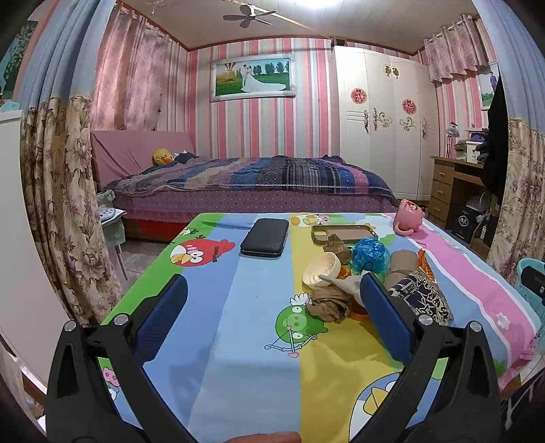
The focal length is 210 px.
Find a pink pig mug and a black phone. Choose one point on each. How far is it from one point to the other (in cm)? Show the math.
Pink pig mug: pixel (409, 216), depth ~ 44.9 cm
Black phone: pixel (265, 239), depth ~ 43.1 cm
Offset across the image ~ 36.0 cm
Depth offset = 44.9 - 43.1 = 1.8 cm
Distance = sqrt(offset across the image**2 + depth offset**2) = sqrt(36.0**2 + 1.8**2) = 36.0 cm
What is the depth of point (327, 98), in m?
2.77
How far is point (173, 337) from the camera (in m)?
0.20
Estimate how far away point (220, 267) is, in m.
0.35
